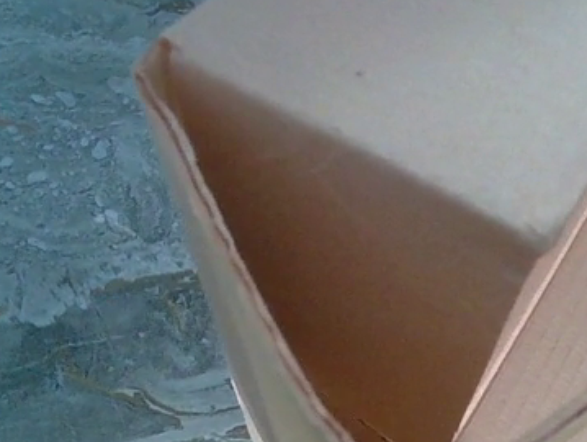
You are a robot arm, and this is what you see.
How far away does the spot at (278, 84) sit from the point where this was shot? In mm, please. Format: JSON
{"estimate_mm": 59}

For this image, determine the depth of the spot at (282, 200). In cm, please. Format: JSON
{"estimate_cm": 6.4}

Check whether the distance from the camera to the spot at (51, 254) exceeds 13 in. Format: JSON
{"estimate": false}

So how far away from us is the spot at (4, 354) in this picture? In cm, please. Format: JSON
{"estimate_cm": 13.8}

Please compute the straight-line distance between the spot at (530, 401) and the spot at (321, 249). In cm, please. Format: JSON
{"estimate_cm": 11.4}

